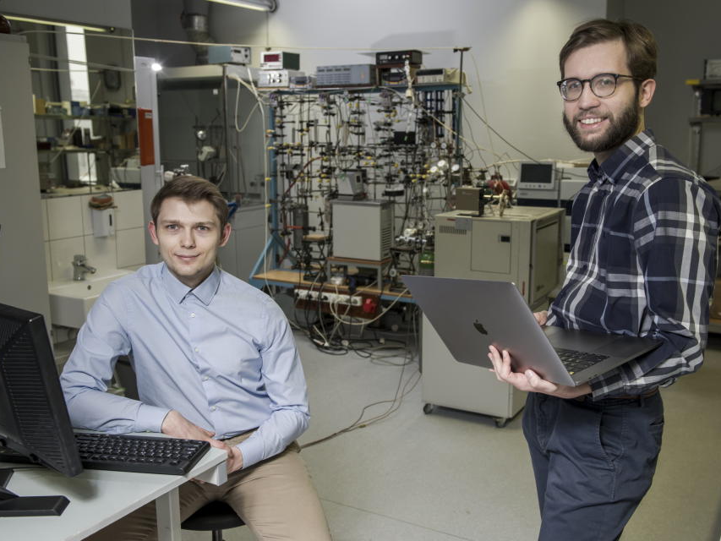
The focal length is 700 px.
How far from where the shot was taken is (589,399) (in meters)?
1.46

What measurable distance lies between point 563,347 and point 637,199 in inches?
12.6

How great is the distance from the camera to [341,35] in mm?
6449

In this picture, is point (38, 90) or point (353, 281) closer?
point (38, 90)

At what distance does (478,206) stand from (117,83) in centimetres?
219

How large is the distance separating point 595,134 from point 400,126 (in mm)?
4512

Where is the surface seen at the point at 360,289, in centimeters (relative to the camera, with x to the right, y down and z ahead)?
(0, 13, 471)

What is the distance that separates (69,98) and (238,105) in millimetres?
2379

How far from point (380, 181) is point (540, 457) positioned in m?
3.73

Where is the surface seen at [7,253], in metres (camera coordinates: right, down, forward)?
(-1.67, -0.08, 3.29)

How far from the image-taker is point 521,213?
3513 millimetres

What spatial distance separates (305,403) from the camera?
183 cm

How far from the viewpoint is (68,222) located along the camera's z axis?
12.6ft

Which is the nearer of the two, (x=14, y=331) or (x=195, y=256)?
(x=14, y=331)

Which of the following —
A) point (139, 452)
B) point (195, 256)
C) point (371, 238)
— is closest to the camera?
point (139, 452)

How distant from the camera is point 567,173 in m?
4.93

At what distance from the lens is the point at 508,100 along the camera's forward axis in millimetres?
5767

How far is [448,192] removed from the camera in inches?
176

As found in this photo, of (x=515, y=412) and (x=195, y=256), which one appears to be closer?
(x=195, y=256)

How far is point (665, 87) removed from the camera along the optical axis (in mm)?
5737

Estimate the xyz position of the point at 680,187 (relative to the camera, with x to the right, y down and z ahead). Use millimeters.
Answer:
(597, -155, 1308)

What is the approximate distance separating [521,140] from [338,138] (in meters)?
1.68

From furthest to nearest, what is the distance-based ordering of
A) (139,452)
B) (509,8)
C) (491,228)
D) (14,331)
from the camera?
(509,8), (491,228), (139,452), (14,331)
